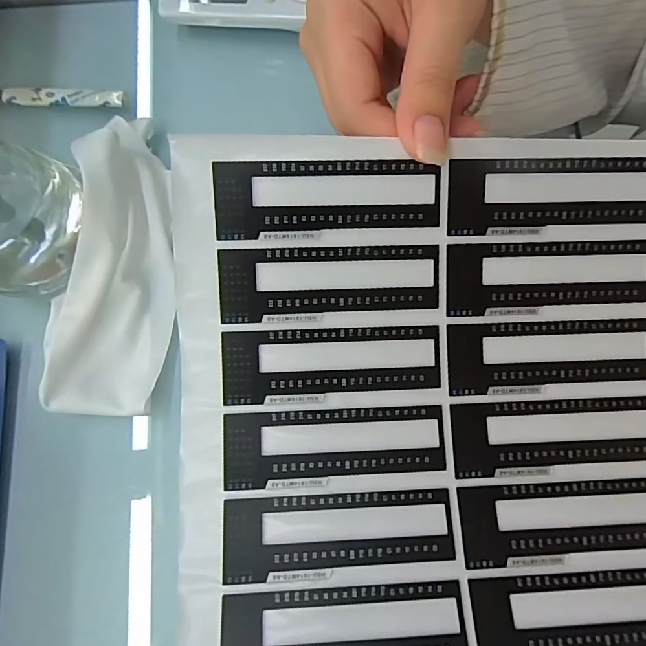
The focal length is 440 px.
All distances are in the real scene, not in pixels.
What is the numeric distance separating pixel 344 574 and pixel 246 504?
44mm

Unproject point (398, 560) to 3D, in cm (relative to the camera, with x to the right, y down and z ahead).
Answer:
(2.8, 8.9, 16.5)

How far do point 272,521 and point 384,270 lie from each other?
106 millimetres

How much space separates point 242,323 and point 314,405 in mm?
44

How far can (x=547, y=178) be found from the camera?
17.3 centimetres

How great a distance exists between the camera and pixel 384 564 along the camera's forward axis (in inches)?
6.46

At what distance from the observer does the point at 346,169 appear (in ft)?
0.553

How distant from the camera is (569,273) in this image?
180 millimetres

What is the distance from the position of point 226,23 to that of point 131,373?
0.762 ft

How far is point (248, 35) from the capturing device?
29.5 cm

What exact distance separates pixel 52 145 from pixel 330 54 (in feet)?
0.757

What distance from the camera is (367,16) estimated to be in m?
0.161

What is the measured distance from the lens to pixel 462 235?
175 mm

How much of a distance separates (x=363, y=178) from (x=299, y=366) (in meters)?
0.077

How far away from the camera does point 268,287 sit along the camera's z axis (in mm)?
173

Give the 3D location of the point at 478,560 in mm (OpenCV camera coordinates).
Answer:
(59, 90, 167)

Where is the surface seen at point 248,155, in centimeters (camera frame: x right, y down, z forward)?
(-2.8, -6.4, 16.6)

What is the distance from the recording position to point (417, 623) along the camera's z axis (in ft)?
0.518
